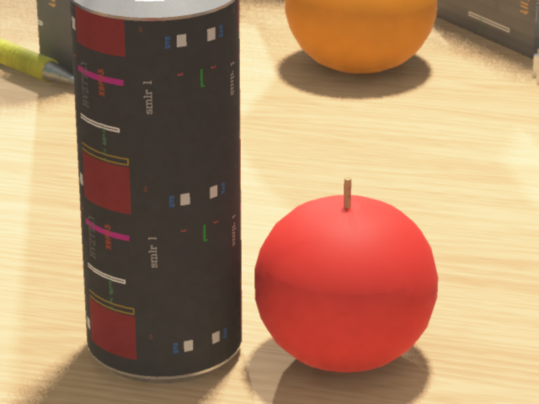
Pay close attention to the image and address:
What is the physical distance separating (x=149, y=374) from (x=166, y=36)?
118mm

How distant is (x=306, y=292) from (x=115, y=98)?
8.8 centimetres

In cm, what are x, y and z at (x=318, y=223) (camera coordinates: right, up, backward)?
(1.6, -0.7, -59.2)

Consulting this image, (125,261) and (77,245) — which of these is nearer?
(125,261)

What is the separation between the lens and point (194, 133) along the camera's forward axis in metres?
0.568

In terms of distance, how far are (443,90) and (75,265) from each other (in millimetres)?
232

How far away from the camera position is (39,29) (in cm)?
86.2

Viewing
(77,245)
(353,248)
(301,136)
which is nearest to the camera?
(353,248)

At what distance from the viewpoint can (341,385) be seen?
1.990 feet

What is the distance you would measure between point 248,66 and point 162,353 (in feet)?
0.972

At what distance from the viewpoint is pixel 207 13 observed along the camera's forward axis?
55.5 cm

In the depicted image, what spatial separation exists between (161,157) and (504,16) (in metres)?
0.359

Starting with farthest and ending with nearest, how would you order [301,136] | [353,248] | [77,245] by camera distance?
[301,136] > [77,245] > [353,248]

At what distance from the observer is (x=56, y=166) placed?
0.766 meters

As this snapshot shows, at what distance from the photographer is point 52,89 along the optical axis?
0.844 m

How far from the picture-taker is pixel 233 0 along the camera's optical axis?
56.5cm

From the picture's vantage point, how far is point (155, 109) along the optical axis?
561 mm

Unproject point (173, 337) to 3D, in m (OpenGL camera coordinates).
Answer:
(-0.031, -0.044, -0.596)

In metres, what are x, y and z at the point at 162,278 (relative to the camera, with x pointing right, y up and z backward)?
(-0.034, -0.024, -0.586)

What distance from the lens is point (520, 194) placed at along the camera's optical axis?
29.16 inches

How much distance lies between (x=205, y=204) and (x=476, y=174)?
0.208m

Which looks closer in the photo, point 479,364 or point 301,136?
point 479,364

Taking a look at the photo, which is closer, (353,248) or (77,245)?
(353,248)
